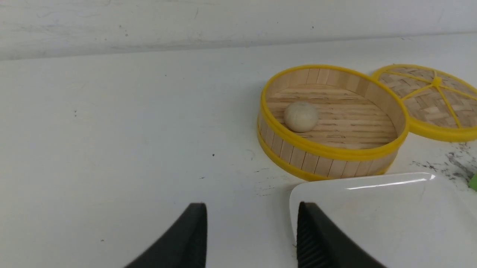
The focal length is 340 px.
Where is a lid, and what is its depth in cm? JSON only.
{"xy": [438, 97], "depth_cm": 60.6}
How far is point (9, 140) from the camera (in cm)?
50.4
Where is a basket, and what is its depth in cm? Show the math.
Position in the image: (312, 160)
Edge pixels: (257, 122), (408, 122)
Size in the image = 408 - 257 = 151 px
Actual size ≈ 22.3 cm
Distance = focal length × actual size / size in the image = 340 × 22.3 / 151 = 50.2 cm
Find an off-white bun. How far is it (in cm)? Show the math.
Position in the image: (300, 117)
Edge pixels: (284, 117), (318, 117)
Size in the image = 318 - 284 = 34 px
Actual size ≈ 5.2 cm
Distance = focal length × actual size / size in the image = 340 × 5.2 / 34 = 52.0 cm
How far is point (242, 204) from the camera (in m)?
0.45
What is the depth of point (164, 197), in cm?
44.8
